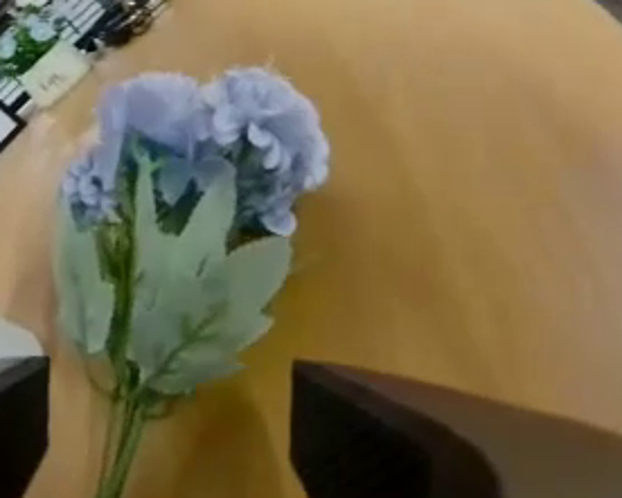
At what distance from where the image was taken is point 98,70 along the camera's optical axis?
410mm

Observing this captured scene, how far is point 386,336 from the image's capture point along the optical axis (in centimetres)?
12.6

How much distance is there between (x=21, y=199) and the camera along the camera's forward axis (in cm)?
29.3

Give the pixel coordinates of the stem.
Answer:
[113, 469]

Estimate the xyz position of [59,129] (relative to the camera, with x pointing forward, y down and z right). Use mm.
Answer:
(353, -162, -329)

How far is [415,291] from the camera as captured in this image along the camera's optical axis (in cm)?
13.1

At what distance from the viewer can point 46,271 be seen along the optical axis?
0.213 m

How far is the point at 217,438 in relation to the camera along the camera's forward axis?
0.122 meters

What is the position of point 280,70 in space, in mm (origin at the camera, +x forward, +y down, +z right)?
(230, -127, -15)

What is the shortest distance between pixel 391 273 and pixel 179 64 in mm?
300

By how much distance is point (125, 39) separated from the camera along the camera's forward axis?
0.427 m

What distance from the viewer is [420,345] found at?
12.1cm
